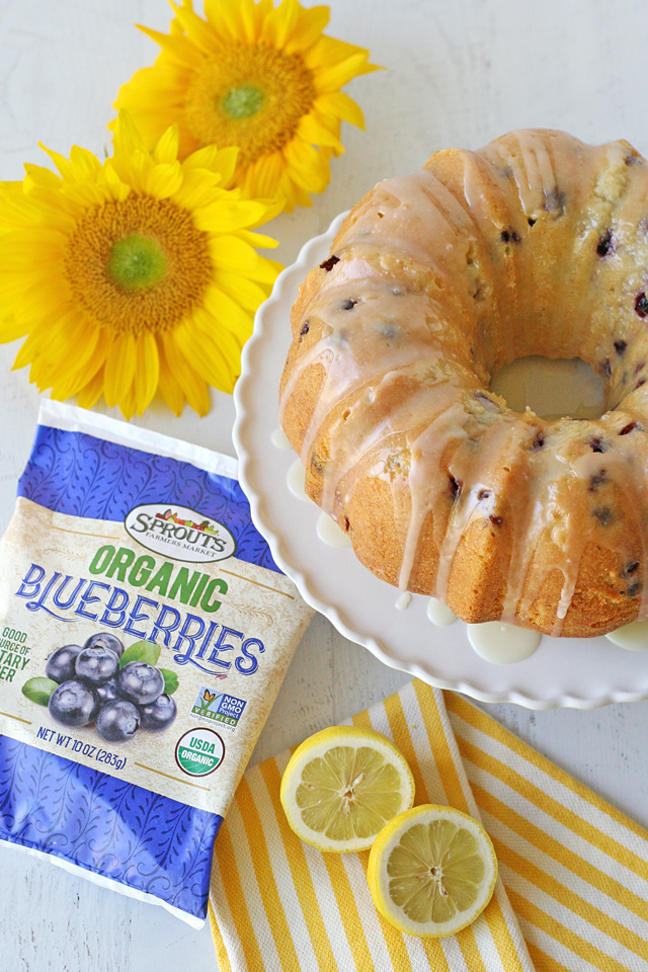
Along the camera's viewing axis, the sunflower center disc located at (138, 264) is 0.71 metres out.
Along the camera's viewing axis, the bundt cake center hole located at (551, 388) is 0.68 metres out.
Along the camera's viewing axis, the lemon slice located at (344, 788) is 0.67 metres out.
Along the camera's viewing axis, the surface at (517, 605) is 0.61 metres out.
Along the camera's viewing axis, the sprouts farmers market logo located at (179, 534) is 0.72 metres out.
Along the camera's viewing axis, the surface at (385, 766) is 0.67 metres out.
